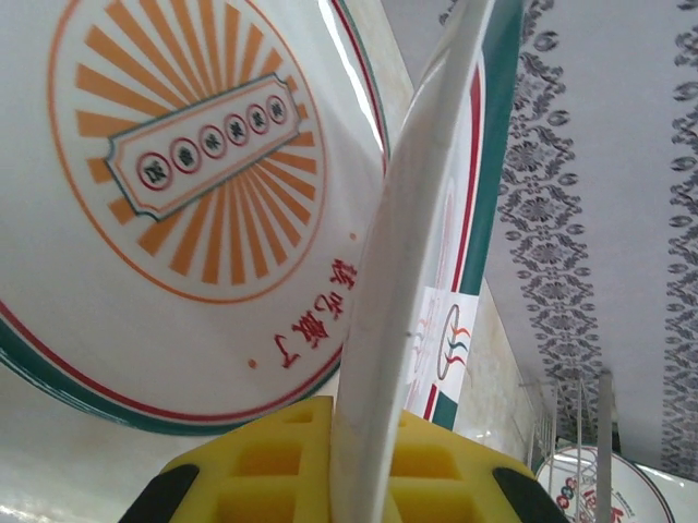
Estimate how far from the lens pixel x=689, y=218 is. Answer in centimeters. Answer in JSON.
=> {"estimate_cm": 34.6}
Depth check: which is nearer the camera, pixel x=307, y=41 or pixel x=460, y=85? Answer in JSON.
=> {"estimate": "pixel x=460, y=85"}
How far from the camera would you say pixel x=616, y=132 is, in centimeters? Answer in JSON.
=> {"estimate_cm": 31.4}
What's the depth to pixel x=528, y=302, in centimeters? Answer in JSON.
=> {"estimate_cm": 49.2}
